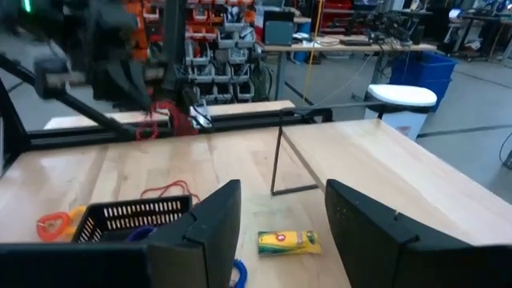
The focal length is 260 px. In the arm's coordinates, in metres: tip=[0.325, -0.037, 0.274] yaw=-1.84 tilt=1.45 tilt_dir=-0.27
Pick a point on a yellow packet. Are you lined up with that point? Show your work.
Yellow packet: pixel (278, 242)
Where the gripper would land if it went straight down: below the picture
Gap right in the picture ≈ 0.023 m
Gap up in the picture ≈ 0.188 m
Picture right, in the arm's axes = (cos(yaw), sin(yaw)) = (cos(-1.84), sin(-1.84)) = (-0.266, -0.964)
Picture up, in the arm's axes = (-sin(yaw), cos(yaw)) = (0.964, -0.266)
Move = gap right · picture right + gap up · picture up = 0.023 · (-0.266, -0.964) + 0.188 · (0.964, -0.266) = (0.175, -0.072) m
New position = tip + move = (0.325, -0.037) + (0.175, -0.072) = (0.500, -0.109) m
Length of the move = √(0.175² + (-0.072)²) = 0.189 m
Lined up (within 0.02 m)? 0.189 ≥ 0.02, so no
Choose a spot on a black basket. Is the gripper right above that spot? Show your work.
Black basket: pixel (110, 220)
Where the gripper would land if it went straight down: below the picture
Gap right in the picture ≈ -0.241 m
Gap up in the picture ≈ 0.217 m
Picture right, in the arm's axes = (cos(yaw), sin(yaw)) = (cos(-1.84), sin(-1.84)) = (-0.266, -0.964)
Picture up, in the arm's axes = (-sin(yaw), cos(yaw)) = (0.964, -0.266)
Move = gap right · picture right + gap up · picture up = -0.241 · (-0.266, -0.964) + 0.217 · (0.964, -0.266) = (0.273, 0.175) m
New position = tip + move = (0.325, -0.037) + (0.273, 0.175) = (0.598, 0.138) m
Length of the move = √(0.273² + 0.175²) = 0.324 m
Lined up (within 0.02 m)? 0.324 ≥ 0.02, so no
